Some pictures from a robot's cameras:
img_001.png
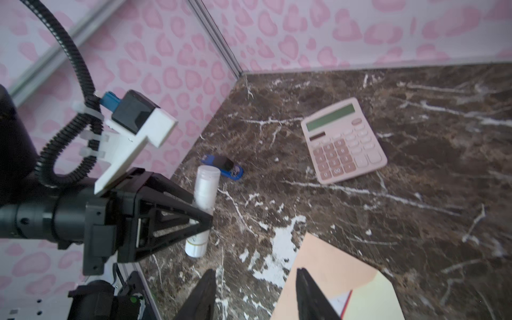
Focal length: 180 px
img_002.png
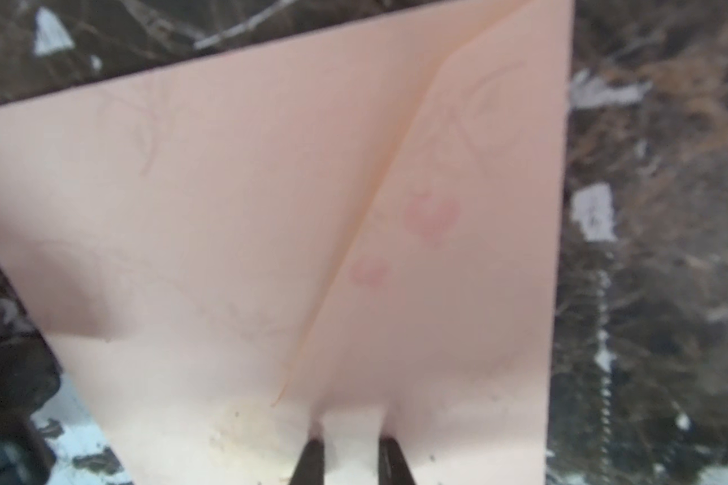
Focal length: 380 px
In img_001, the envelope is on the right.
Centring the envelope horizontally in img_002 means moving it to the right.
